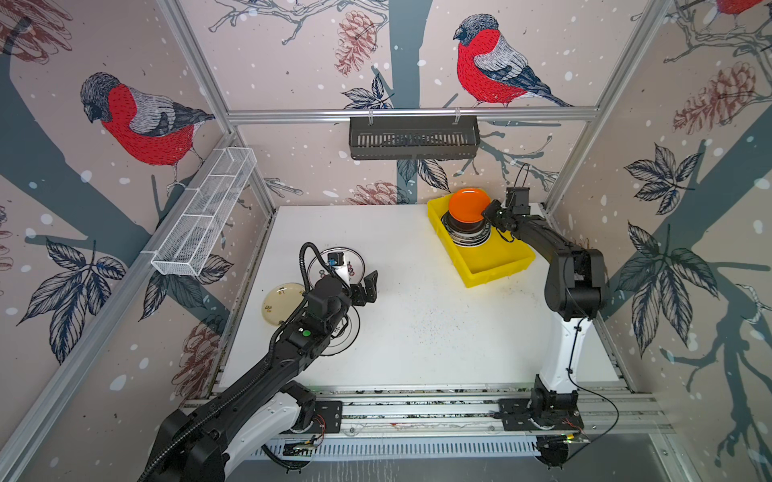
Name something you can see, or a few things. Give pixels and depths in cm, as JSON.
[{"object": "horizontal aluminium bar", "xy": [593, 115], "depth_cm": 95.9}, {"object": "white wire mesh basket", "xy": [191, 236], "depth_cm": 74.3}, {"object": "black hanging basket", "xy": [373, 137], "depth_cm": 97.2}]
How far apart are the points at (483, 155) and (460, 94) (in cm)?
25.1
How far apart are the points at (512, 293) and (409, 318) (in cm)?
36.5
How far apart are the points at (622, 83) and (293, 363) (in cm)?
115.7
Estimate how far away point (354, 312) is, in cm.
92.4
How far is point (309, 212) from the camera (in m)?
1.24
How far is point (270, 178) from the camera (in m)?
1.19
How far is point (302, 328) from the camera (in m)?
0.60
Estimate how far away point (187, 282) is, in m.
0.80
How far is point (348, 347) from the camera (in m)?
0.85
